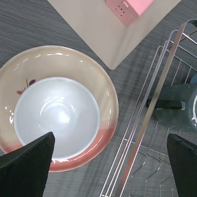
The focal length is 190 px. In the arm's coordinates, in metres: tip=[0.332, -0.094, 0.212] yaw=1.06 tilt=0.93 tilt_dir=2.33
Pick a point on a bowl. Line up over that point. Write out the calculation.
Bowl: pixel (57, 116)
Going straight down, the gripper lands at: (75, 124)
Offset right in the image ≈ -0.028 m
Offset up in the image ≈ 0.014 m
Image right, in the arm's axes = (cos(yaw), sin(yaw)) = (cos(1.06), sin(1.06)) = (0.489, 0.872)
Image up, in the arm's axes = (-sin(yaw), cos(yaw)) = (-0.872, 0.489)
Move = offset right × image right + offset up × image up = -0.028 × (0.489, 0.872) + 0.014 × (-0.872, 0.489) = (-0.026, -0.018) m
Target = tip + move = (0.332, -0.094) + (-0.026, -0.018) = (0.306, -0.112) m
Distance to move = √((-0.026)² + (-0.018)²) = 0.032 m
Already lined up (within 0.02 m)? 0.032 ≥ 0.02, so no
